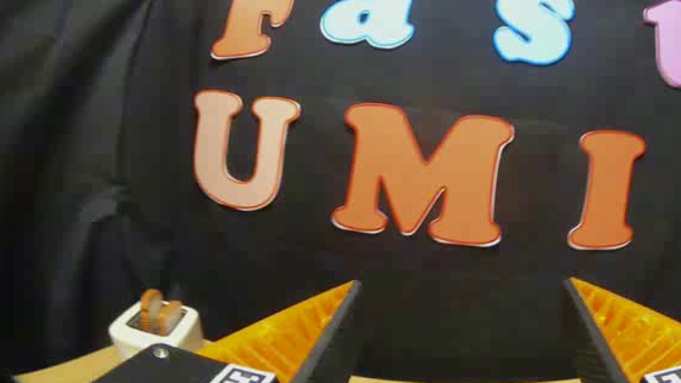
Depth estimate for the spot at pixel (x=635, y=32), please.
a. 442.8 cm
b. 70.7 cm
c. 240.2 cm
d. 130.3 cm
b
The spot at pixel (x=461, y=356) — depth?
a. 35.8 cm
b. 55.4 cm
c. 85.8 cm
c
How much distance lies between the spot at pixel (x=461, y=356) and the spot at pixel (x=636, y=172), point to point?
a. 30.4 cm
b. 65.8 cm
b
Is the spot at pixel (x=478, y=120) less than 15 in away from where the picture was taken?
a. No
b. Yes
a
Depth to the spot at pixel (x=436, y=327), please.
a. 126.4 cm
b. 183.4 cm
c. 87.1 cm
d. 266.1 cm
c
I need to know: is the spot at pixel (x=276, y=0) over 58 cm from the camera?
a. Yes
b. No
a
